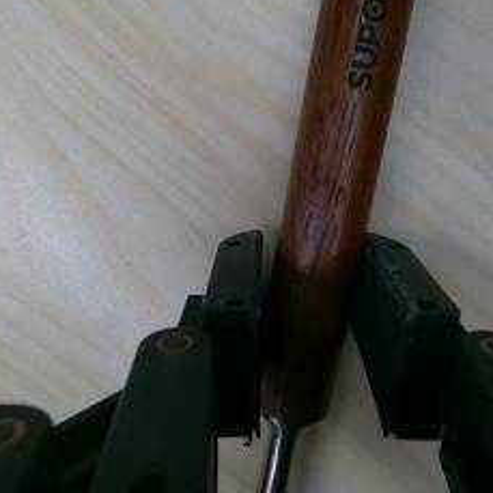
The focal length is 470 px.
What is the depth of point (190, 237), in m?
0.112
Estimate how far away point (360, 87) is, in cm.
7.6
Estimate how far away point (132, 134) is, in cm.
10.9
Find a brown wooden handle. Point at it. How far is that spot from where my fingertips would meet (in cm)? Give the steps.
Where the fingertips would meet: at (298, 261), depth ≈ 11.2 cm
Brown wooden handle: at (362, 26), depth ≈ 7.4 cm
Ahead = object depth − fingertip depth = 7.4 − 11.2 = -3.8 cm
Right of the fingertips ≈ 0.7 cm
Down from the fingertips ≈ -4.0 cm
Total distance = √(ahead² + right² + down²) = √((-3.8)² + 0.7² + (-4.0)²) = 5.6 cm
